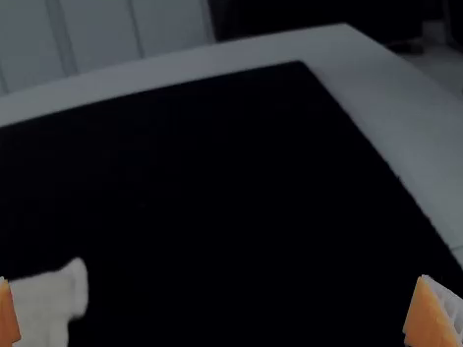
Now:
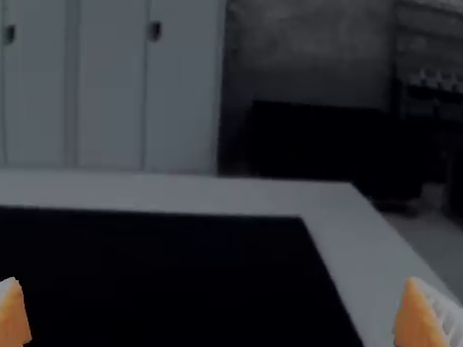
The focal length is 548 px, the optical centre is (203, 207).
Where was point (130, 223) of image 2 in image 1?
[130, 104]
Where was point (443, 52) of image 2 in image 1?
out of view
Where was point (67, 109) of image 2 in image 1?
[55, 28]
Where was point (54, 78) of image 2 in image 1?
[35, 3]
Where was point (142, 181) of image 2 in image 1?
[136, 65]
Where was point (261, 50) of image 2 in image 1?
out of view
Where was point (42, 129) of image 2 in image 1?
[36, 53]
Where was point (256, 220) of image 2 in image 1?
[256, 71]
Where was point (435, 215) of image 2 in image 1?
[442, 50]
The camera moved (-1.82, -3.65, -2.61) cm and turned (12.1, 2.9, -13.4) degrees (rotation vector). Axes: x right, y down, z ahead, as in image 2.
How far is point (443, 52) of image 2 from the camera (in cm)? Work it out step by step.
Same point in image 1: out of view, so can't triangulate
Depth ~ 378.6 cm
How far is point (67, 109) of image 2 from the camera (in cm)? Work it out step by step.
Same point in image 1: (55, 28)
Lens distortion: too large to triangulate
Depth ~ 346.5 cm
